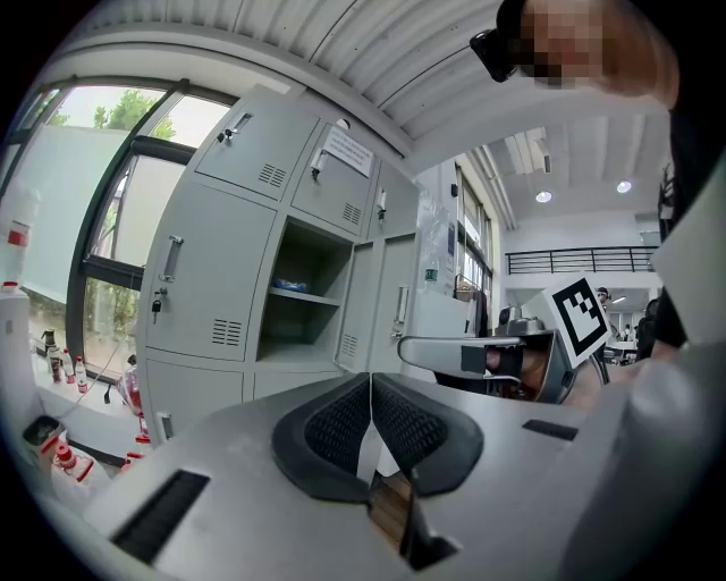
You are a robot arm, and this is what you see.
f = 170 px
Q: From where the camera sits, does the spot at 430,136 lie nearer than the spot at 399,219? (Y/N)
A: N.
Q: What's the z-distance of the spot at 459,359 from the camera, in cm? Round it.
A: 12 cm.
Q: Q: distance between the spot at 399,219 and the spot at 459,359, in cm? Round it.
A: 74 cm.
Q: How far back from the lens is the spot at 271,381, in cm? Round it.
A: 41 cm.
Q: Depth to the spot at 501,226, please. Give it in cm. Round it.
A: 534 cm.
